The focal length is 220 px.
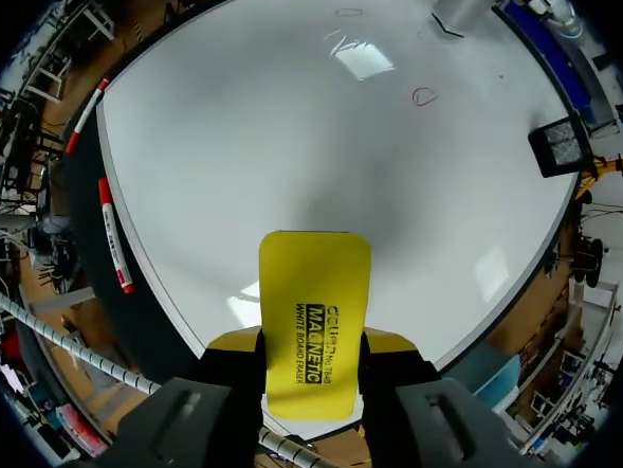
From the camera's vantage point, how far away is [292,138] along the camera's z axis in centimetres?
18.6

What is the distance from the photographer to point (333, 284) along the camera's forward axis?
9.1 centimetres

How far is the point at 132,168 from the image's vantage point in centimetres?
18.4

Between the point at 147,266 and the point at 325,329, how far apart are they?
202mm

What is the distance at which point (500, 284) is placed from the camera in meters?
0.192

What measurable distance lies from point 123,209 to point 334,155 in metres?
0.237

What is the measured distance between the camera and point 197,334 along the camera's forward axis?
18.8cm

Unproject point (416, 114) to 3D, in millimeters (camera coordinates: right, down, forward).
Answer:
(107, -122, 187)

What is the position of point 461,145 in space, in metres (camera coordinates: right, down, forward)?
(0.163, -0.096, 0.188)

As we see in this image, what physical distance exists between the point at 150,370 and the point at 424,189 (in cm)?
38.7

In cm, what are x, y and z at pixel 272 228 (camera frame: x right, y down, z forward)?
(-3.3, -0.5, 18.7)

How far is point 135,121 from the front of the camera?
0.600 feet

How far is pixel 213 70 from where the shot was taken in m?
0.184

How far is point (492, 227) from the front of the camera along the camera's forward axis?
190 millimetres

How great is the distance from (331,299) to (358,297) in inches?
0.45

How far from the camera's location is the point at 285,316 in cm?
9.0

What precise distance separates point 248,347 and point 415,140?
0.216 meters

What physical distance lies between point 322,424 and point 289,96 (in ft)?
1.172
